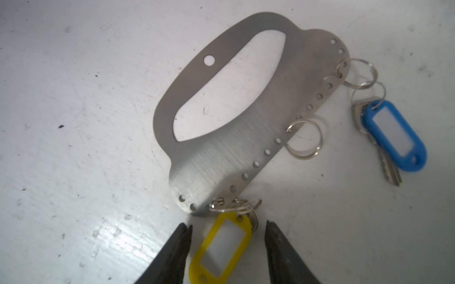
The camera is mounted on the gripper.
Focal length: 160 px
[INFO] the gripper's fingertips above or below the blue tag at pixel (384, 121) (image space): Below.
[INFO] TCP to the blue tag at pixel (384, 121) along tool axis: 3.6 centimeters.
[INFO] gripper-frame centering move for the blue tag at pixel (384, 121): 10.5 centimeters right / 5.0 centimeters up.
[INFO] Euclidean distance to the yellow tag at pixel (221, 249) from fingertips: 1.2 centimeters.
